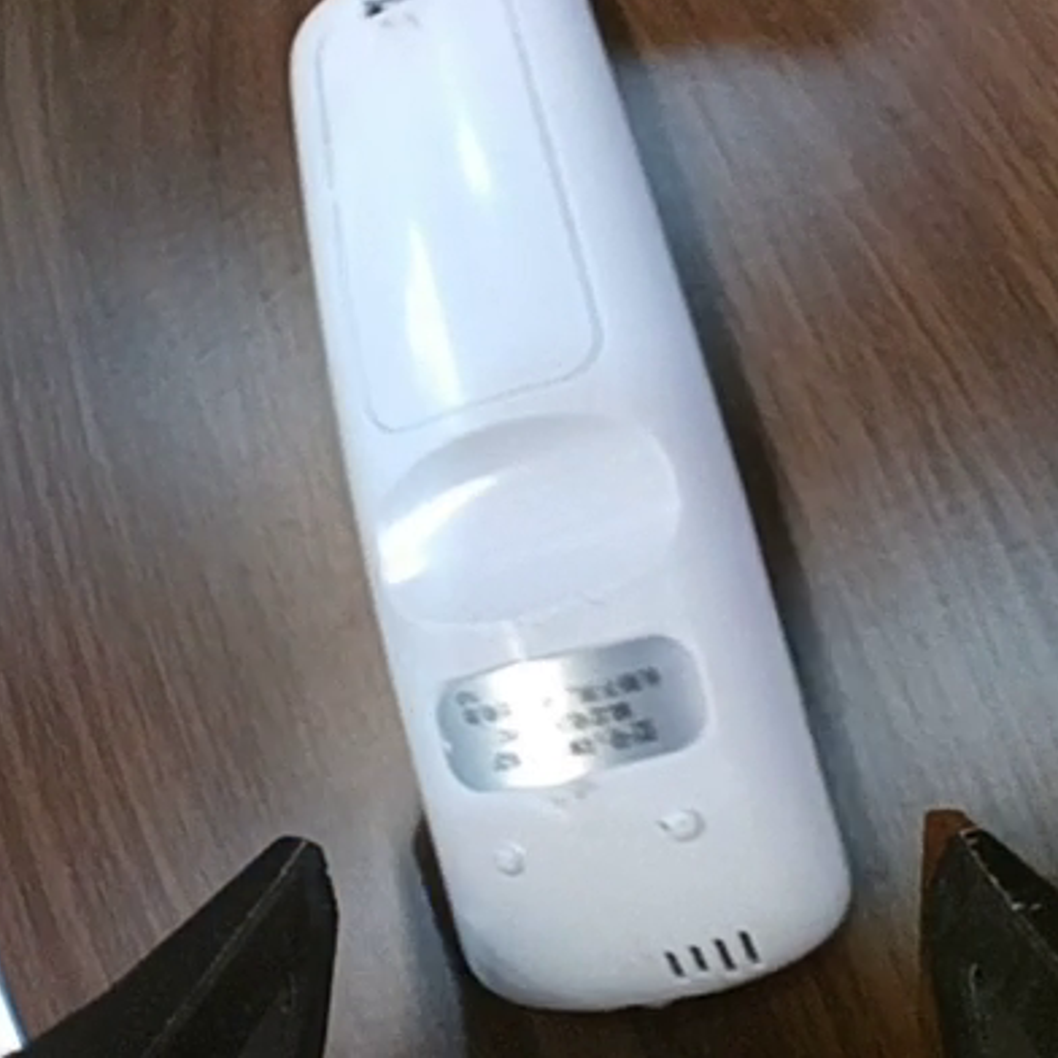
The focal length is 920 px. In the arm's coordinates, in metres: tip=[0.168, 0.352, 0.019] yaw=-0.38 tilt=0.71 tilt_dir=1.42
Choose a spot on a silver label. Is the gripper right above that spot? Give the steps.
Silver label: at (541, 721)
Spot straight below the gripper: (632, 895)
Offset right in the picture ≈ -0.006 m
Offset up in the picture ≈ 0.020 m
Picture right, in the arm's axes = (cos(yaw), sin(yaw)) = (cos(-0.38), sin(-0.38)) = (0.929, -0.371)
Picture up, in the arm's axes = (-sin(yaw), cos(yaw)) = (0.371, 0.929)
Move = offset right * picture right + offset up * picture up = -0.006 * (0.929, -0.371) + 0.020 * (0.371, 0.929) = (0.002, 0.021) m
New position = tip + move = (0.168, 0.352) + (0.002, 0.021) = (0.170, 0.373) m
Distance to move = sqrt(0.002^2 + 0.021^2) = 0.021 m
Lined up (within 0.02 m)? 0.021 >= 0.02, so no
